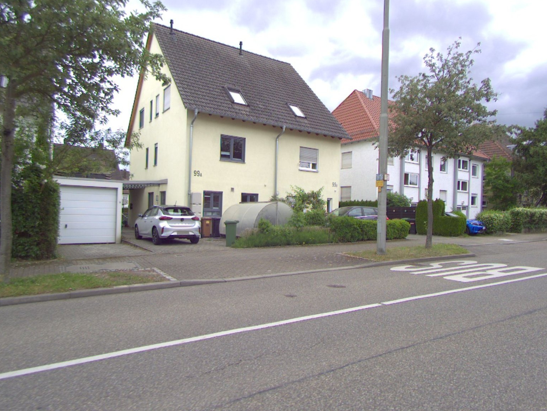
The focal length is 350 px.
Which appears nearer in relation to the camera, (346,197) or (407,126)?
(407,126)

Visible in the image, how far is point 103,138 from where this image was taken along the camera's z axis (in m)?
9.03

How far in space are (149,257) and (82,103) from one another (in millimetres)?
4032

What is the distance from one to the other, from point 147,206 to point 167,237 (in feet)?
28.6

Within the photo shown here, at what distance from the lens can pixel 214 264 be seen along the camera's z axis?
847 cm

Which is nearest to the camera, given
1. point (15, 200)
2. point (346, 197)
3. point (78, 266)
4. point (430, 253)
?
point (78, 266)

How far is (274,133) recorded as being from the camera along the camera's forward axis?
61.9ft

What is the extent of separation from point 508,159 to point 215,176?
35.5m

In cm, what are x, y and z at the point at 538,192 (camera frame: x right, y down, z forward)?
(2849, -138, 3984)

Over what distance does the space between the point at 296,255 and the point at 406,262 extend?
9.89 feet

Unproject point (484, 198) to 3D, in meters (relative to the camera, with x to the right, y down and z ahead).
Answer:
(24.90, -0.77, 43.26)

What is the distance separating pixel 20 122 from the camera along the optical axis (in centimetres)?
857

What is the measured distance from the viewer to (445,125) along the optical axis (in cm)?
1260

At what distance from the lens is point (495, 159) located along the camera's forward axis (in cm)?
4001

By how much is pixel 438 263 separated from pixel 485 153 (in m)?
32.0

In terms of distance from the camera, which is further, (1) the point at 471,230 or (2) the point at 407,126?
(1) the point at 471,230

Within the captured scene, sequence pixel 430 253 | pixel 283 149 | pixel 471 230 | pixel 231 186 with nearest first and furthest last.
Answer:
pixel 430 253 → pixel 231 186 → pixel 283 149 → pixel 471 230

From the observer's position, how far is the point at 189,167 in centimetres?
1618

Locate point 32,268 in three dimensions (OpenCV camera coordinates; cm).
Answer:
(-519, 130, 721)

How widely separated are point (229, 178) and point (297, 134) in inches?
197

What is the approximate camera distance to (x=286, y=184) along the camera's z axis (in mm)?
19560

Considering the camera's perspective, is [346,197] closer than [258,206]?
No

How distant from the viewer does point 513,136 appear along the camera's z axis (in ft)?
125
